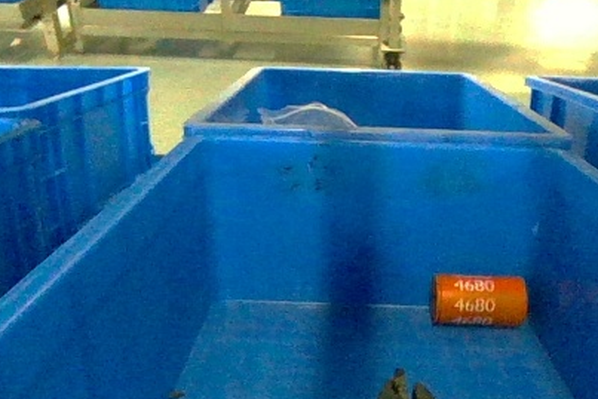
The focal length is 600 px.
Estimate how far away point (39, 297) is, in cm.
23.9
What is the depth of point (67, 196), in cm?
68.5
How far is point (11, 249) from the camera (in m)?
0.52
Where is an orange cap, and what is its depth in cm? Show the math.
Location: (480, 300)
Endpoints: (434, 299), (529, 302)
Span in pixels = sqrt((529 - 434)**2 + (302 - 299)**2) = 95 px
Physical span ~ 8.3 cm
Depth = focal length * physical span / span in pixels = 600 * 8.3 / 95 = 52.4 cm
